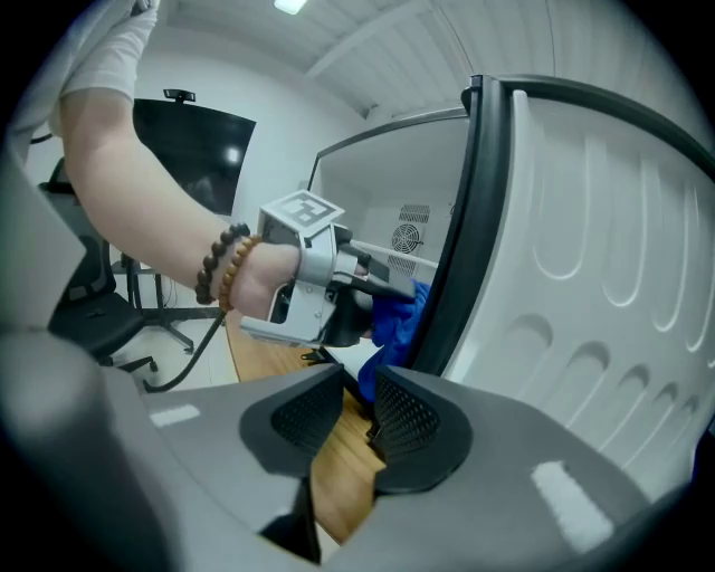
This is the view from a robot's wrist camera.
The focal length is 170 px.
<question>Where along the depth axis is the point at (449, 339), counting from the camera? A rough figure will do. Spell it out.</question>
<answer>one hundred twenty-five millimetres</answer>
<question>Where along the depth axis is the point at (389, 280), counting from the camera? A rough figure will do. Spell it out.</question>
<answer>one hundred seventy-four millimetres</answer>
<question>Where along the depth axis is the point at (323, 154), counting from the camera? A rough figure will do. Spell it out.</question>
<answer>three hundred sixty-six millimetres</answer>
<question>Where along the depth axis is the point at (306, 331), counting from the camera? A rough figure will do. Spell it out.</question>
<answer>one hundred thirty millimetres</answer>
